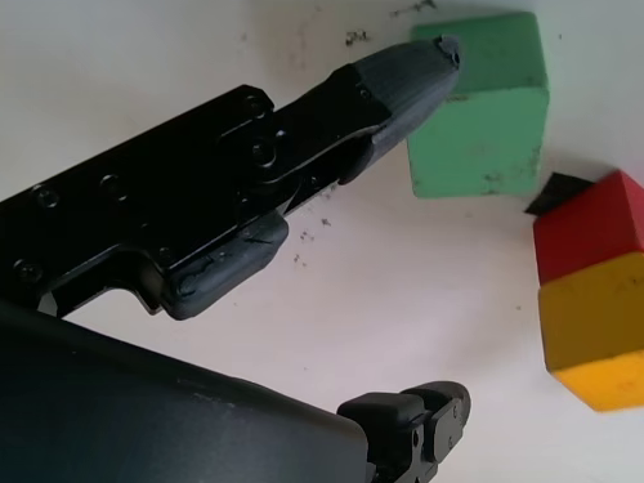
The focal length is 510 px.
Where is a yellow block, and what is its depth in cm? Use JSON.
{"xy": [618, 339], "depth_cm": 19.8}
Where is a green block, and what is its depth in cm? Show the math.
Position in the image: (478, 144)
Edge pixels: (478, 19), (478, 193)
Apparent size = 193 - 19 = 174 px
True size ≈ 6.5 cm
Depth = focal length * true size / apparent size = 510 * 6.5 / 174 = 19.1 cm
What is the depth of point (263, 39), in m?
0.21
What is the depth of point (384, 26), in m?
0.20
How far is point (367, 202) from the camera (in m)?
0.28
